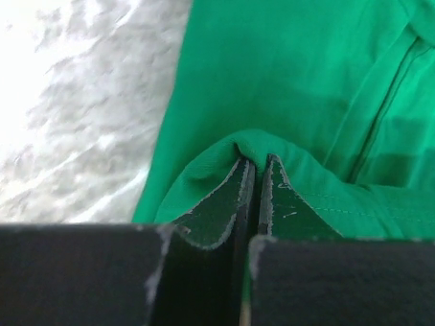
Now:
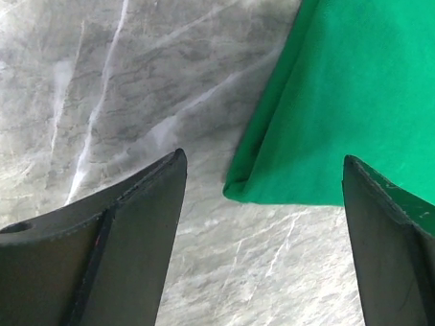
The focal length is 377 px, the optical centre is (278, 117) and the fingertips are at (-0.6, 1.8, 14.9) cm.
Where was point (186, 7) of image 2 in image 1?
[46, 157]
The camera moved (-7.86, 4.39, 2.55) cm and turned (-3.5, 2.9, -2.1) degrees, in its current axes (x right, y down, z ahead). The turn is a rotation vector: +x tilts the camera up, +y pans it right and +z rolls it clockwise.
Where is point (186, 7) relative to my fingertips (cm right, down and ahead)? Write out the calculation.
In image 1: (46, 157)
Lens distortion: small
Without the rotation = (46, 157) rotated by (3.5, -2.9, 2.1) degrees = (19, 126)
Shift in x = 19 − 186 = -167 px
Pixels from centre = 19 − 278 = -259 px
Depth = (focal length × move right − pixels from centre × move ahead) / shift = (377 × (-7.86) − (-259) × 2.55) / (-167) = (-2963.22 − (-660.45)) / (-167) = -2302.77 / (-167) = 13.8 cm
Right of the camera = (x − centre x) × depth / focal length = (186 − 278) × 13.8 / 377 = -3.4 cm
Down from the camera = (y − centre y) × depth / focal length = (7 − 117) × 13.8 / 377 = -4.0 cm
Offset = (right, down, depth) − fingertips = (-3.4, -4.0, 13.8) − (-0.6, 1.8, 14.9) = (-2.8, -5.8, -1.1) cm
Is that point where the fingertips would close? no
